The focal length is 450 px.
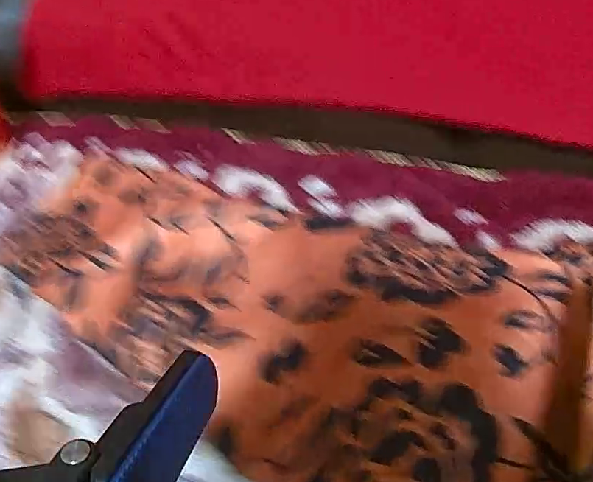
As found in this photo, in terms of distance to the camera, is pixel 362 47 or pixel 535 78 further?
pixel 362 47

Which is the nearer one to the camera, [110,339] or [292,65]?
[110,339]

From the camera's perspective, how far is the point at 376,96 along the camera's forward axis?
11.10 inches

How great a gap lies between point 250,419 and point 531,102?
9.30 inches

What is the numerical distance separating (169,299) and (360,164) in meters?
0.141

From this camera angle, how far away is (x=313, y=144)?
0.309 metres

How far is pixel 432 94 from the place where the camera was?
0.267 metres

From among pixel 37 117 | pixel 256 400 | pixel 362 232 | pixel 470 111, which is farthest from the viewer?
pixel 37 117

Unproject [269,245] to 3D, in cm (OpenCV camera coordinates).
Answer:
(-1.4, 0.2, 22.3)

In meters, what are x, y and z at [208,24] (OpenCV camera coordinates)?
(-0.077, -0.166, 0.322)

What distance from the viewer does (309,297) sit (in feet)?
0.644

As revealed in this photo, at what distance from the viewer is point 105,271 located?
227 millimetres

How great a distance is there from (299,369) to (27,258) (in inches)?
7.14

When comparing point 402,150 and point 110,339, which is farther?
point 402,150

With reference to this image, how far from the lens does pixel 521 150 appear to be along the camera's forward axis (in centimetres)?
25.0

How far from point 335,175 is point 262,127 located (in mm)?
83

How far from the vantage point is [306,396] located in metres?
0.167

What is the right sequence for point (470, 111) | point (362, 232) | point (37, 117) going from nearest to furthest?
point (362, 232) < point (470, 111) < point (37, 117)

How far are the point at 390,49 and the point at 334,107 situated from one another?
0.055m

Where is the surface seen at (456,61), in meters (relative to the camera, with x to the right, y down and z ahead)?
(0.098, -0.115, 0.257)

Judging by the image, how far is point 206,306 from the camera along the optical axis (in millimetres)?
207

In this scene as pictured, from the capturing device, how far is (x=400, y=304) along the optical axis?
0.178 meters

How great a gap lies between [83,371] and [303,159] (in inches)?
7.13
